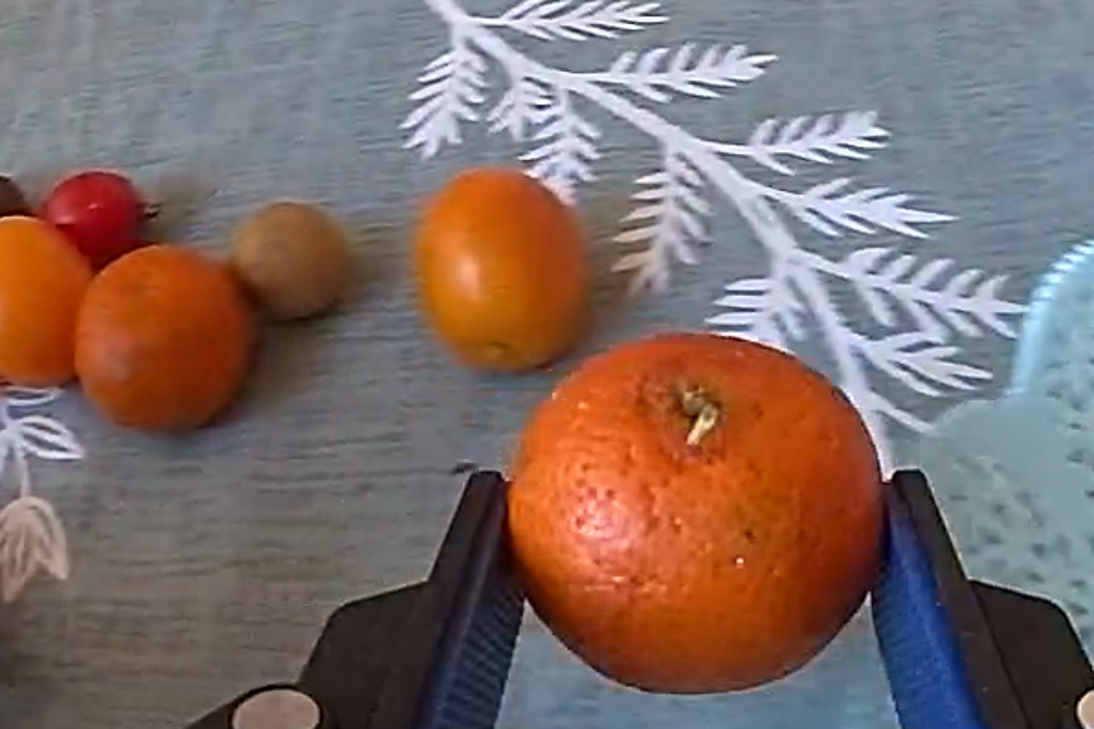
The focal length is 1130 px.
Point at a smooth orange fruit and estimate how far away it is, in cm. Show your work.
Position in the image: (694, 498)
Edges: (509, 513), (881, 513)
Size in the image = 881 - 509 = 372 px
Actual size ~ 3.7 cm
Depth = focal length * actual size / size in the image = 1130 * 3.7 / 372 = 11.2 cm
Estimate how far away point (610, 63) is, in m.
0.31
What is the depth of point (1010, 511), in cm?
16.2
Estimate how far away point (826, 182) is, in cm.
27.0
